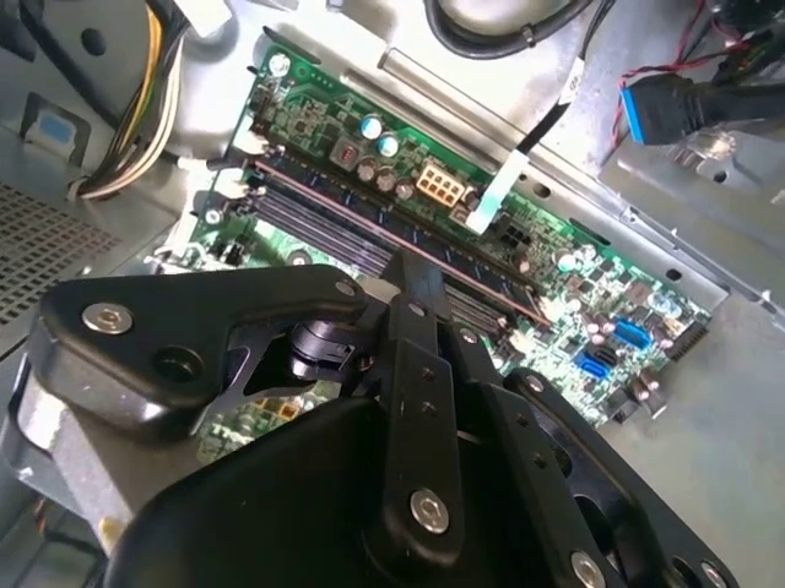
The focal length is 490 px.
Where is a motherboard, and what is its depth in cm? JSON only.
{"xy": [339, 184], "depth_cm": 20.0}
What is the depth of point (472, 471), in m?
0.084
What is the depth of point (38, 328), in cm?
6.5
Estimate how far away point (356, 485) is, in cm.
7.2
